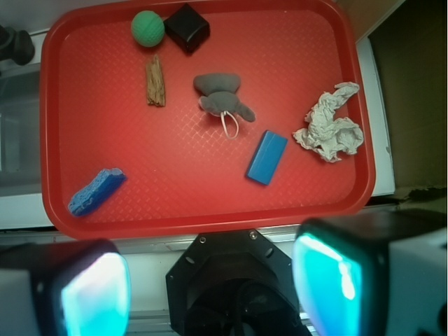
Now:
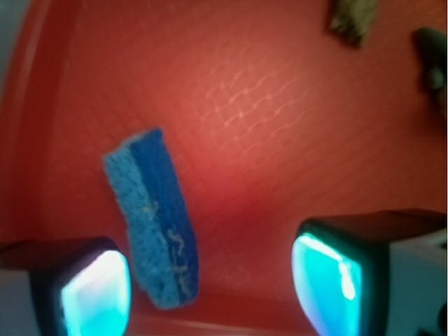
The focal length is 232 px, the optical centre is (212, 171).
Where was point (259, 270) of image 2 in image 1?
[151, 210]
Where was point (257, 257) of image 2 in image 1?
[148, 204]
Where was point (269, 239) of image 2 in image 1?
[151, 195]
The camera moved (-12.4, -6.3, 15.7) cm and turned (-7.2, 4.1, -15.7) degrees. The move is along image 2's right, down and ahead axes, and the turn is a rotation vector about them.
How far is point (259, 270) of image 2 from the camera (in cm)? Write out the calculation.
Match in image 1: (151, 210)
Lens distortion: small
With the camera's turn undone = (151, 210) rotated by (7.2, -4.1, 15.7) degrees = (129, 161)
Parallax in x = 129 - 259 = -130 px
Pixels from centre = 129 - 212 = -83 px
Depth = (focal length · move right - pixels from centre · move ahead) / parallax = (232 · (-12.4) - (-83) · 15.7) / (-130) = (-2876.8 - (-1303.1)) / (-130) = -1573.7 / (-130) = 12.1 cm
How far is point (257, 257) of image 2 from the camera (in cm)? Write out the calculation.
Match in image 1: (148, 204)
Lens distortion: small
With the camera's turn undone = (148, 204) rotated by (7.2, -4.1, 15.7) degrees = (128, 154)
Parallax in x = 128 - 257 = -129 px
Pixels from centre = 128 - 212 = -84 px
Depth = (focal length · move right - pixels from centre · move ahead) / parallax = (232 · (-12.4) - (-84) · 15.7) / (-129) = (-2876.8 - (-1318.8)) / (-129) = -1558 / (-129) = 12.1 cm
